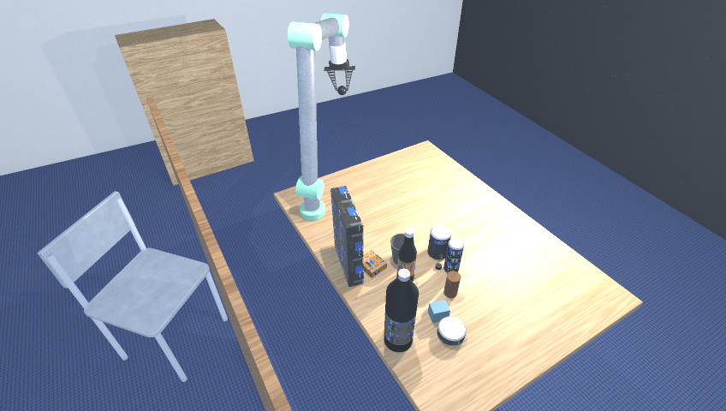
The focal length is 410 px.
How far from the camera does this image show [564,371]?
2.15 metres

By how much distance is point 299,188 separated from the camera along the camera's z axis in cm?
158.3

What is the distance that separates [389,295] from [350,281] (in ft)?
1.06

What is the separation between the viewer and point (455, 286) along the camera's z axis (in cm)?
133.1

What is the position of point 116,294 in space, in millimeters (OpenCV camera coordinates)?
(-1184, 426, 1982)

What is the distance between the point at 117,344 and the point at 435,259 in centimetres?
174.4

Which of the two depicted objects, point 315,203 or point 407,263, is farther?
point 315,203

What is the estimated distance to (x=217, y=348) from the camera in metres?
2.27

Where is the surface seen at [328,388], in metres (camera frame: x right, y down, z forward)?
(-0.176, 0.929, 2.094)

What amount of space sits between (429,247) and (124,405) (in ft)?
5.69

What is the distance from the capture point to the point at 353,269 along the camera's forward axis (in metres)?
1.35

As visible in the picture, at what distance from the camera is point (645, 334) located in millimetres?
2314

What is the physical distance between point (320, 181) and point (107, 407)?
1603mm

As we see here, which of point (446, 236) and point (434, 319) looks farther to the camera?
point (446, 236)

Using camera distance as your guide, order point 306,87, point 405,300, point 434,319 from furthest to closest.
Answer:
point 306,87 > point 434,319 > point 405,300

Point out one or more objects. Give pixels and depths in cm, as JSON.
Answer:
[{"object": "block", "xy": [438, 310], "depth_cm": 127.9}, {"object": "box", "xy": [348, 235], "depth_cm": 124.8}, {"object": "bottle", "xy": [407, 253], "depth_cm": 131.9}]

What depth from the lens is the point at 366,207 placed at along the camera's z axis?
1721mm

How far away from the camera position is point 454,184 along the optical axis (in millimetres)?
1835
